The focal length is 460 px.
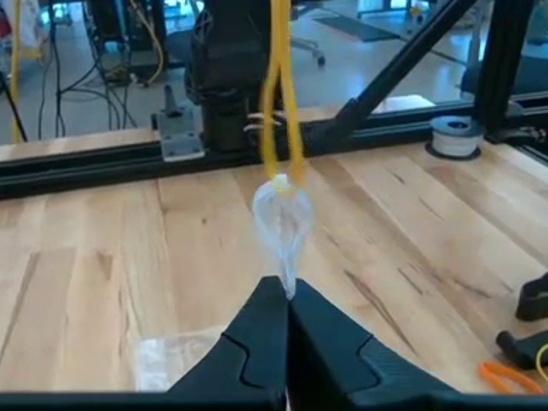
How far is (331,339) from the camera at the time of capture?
0.240ft

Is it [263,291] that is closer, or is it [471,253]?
[263,291]

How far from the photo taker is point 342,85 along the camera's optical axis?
326.1 cm

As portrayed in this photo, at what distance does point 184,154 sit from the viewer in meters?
0.571

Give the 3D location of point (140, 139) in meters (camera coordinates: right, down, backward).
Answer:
(-0.197, -0.097, -0.663)

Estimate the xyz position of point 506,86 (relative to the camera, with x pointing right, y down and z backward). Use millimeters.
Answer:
(307, -157, -630)

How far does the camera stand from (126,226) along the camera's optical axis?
1.553 feet

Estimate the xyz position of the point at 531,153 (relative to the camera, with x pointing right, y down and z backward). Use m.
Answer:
(0.330, -0.067, -0.609)

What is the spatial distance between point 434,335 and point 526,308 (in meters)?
0.072

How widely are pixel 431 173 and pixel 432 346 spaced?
0.282 meters

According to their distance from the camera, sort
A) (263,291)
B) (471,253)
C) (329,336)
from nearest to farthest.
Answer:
(329,336) → (263,291) → (471,253)

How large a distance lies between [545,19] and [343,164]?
1.841 meters

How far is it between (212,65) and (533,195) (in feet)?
1.233

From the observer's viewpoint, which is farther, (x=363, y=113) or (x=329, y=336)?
(x=363, y=113)

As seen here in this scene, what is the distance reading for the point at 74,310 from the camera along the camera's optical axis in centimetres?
36.5

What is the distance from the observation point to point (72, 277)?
0.402 m

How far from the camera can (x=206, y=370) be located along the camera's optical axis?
62 millimetres

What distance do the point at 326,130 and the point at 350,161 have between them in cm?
5.5

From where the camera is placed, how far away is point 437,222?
1.539 feet

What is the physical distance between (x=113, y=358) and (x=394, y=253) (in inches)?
10.15

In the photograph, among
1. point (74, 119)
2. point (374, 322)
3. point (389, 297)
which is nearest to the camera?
point (374, 322)

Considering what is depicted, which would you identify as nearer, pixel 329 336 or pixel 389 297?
pixel 329 336

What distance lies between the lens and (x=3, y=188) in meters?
0.526
